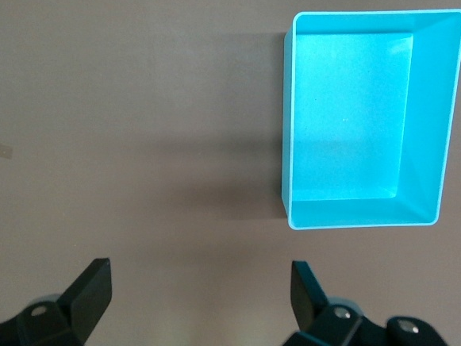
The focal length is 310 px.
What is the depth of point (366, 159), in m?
0.560
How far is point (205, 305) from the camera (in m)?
0.621
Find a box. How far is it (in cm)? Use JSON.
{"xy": [424, 124], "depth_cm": 49.6}
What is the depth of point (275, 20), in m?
0.509
